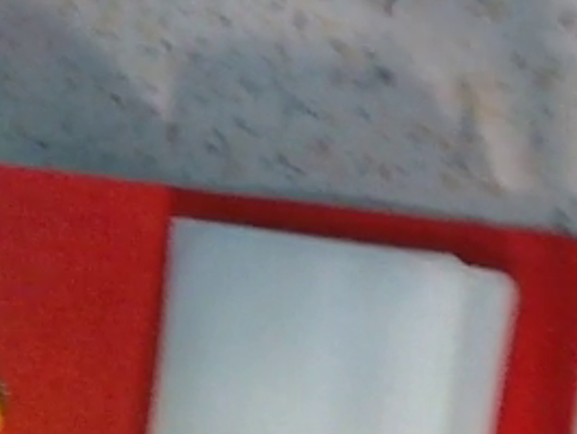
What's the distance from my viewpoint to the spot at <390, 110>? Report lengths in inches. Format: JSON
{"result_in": 5.5}
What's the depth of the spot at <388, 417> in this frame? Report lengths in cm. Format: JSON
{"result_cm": 13.1}
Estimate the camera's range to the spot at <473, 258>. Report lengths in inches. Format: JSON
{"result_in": 4.8}
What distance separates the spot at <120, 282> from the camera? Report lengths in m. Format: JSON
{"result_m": 0.183}
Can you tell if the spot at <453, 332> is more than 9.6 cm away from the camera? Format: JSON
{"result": true}
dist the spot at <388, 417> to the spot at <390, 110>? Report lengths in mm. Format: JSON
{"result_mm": 49}
